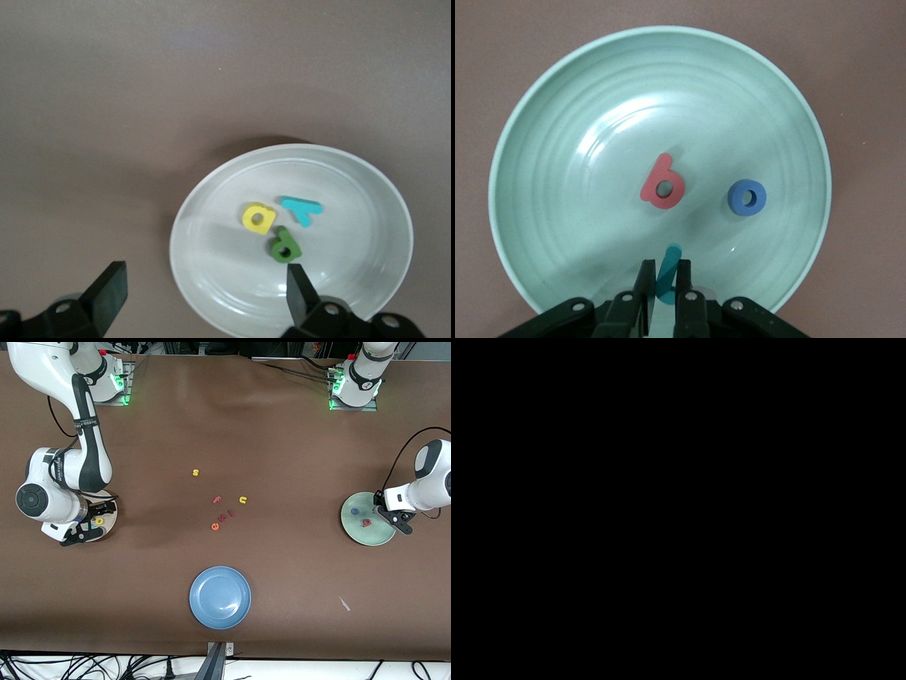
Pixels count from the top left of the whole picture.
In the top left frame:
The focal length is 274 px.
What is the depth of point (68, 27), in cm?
19.7
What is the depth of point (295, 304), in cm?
12.7
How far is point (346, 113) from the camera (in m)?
0.209
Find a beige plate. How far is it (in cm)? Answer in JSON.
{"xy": [352, 260], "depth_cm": 24.6}
